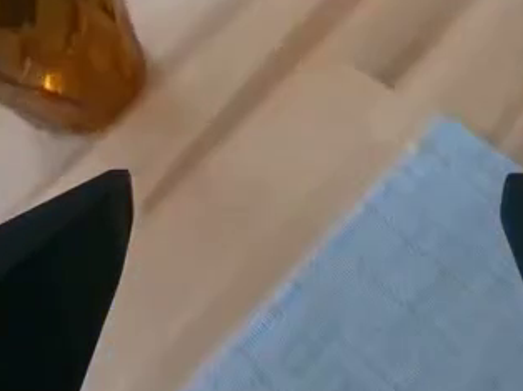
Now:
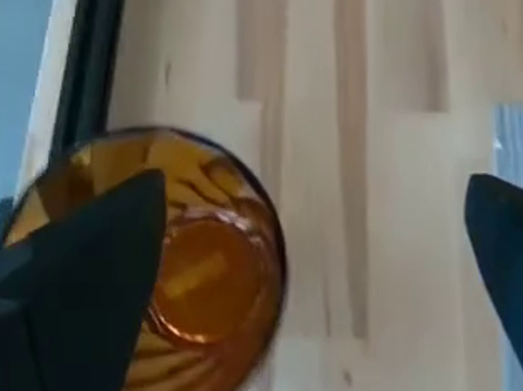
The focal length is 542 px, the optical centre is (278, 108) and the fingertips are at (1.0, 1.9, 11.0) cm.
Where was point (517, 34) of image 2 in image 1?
out of view
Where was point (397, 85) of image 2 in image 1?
[366, 41]
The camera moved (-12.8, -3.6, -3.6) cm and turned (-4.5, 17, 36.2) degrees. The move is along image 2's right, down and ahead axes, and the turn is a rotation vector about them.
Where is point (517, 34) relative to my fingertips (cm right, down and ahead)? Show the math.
Same point in image 1: out of view, so can't triangulate
Estimated depth ≈ 29.9 cm
Right of the camera = (x - centre x) × depth / focal length = (517 - 278) × 29.9 / 542 = 13.2 cm
Down from the camera = (y - centre y) × depth / focal length = (34 - 108) × 29.9 / 542 = -4.1 cm
From the fingertips = (right, down, depth) - fingertips = (13.2, -4.1, 29.9) - (1.0, 1.9, 11.0) = (12.2, -6.0, 18.9) cm
Would closing now pinch that exact spot? no
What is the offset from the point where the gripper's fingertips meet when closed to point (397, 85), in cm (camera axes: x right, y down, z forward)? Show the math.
Same point in image 1: (366, 41)
Lens distortion: small
Corrected for the turn = (366, 41) rotated by (4.5, -17, -36.2) degrees = (143, 9)
Disparity in x = 143 - 397 = -254 px
Pixels from centre = 143 - 278 = -135 px
Depth = (focal length × move right - pixels from centre × move ahead) / disparity = (542 × (-12.8) - (-135) × (-3.6)) / (-254) = (-6937.6 - 486) / (-254) = -7423.6 / (-254) = 29.2 cm
Right of the camera = (x - centre x) × depth / focal length = (397 - 278) × 29.2 / 542 = 6.4 cm
Down from the camera = (y - centre y) × depth / focal length = (85 - 108) × 29.2 / 542 = -1.2 cm
From the fingertips = (right, down, depth) - fingertips = (6.4, -1.2, 29.2) - (1.0, 1.9, 11.0) = (5.4, -3.1, 18.2) cm
Would closing now pinch that exact spot? no
